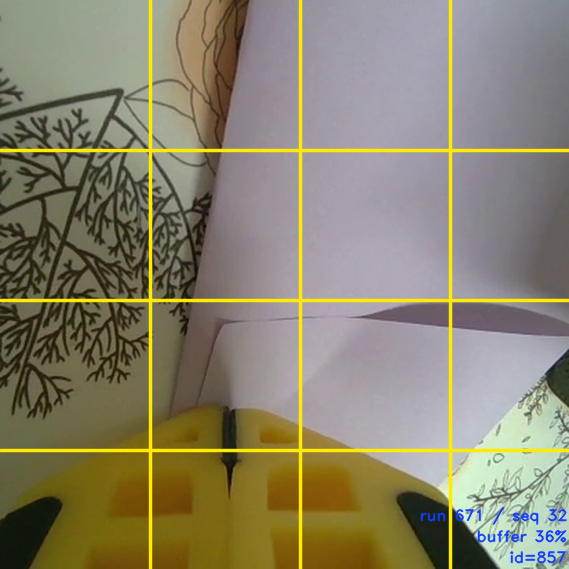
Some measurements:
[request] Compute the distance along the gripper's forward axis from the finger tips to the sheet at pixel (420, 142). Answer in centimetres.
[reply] 3.0
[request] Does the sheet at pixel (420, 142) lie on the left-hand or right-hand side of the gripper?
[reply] right
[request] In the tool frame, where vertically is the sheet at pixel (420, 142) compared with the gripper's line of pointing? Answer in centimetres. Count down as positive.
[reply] -4.4
